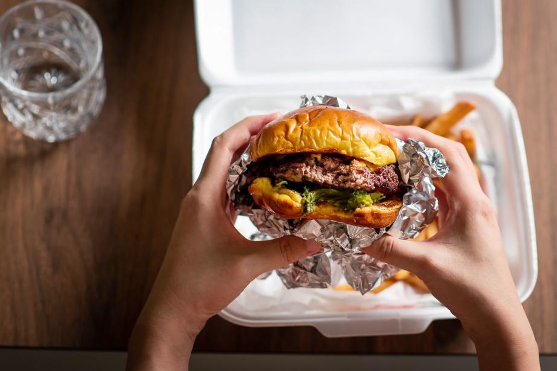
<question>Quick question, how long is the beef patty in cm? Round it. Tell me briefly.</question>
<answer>Approximately 10 centimeters.</answer>
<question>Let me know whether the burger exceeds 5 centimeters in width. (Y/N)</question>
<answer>Y.</answer>
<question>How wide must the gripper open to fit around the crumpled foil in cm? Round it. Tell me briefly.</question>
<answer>My estimate is 14 centimeters.</answer>
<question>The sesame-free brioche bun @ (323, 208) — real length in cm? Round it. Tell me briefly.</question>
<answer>10 centimeters or so.</answer>
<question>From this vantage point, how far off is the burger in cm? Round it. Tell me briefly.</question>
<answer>Looks like 53 centimeters.</answer>
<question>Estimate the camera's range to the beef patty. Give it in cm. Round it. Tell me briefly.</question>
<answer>It's about 53 centimeters away.</answer>
